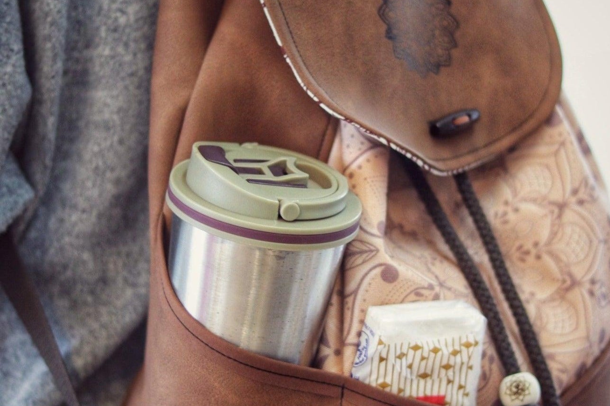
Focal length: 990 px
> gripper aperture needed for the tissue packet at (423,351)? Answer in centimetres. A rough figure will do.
6
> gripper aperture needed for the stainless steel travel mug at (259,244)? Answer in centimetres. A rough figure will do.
8
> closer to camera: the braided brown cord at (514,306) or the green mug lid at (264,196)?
green mug lid
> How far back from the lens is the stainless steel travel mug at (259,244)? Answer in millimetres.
417
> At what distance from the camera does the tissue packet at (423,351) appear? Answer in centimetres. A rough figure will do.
46
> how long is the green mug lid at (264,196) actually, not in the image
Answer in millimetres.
84
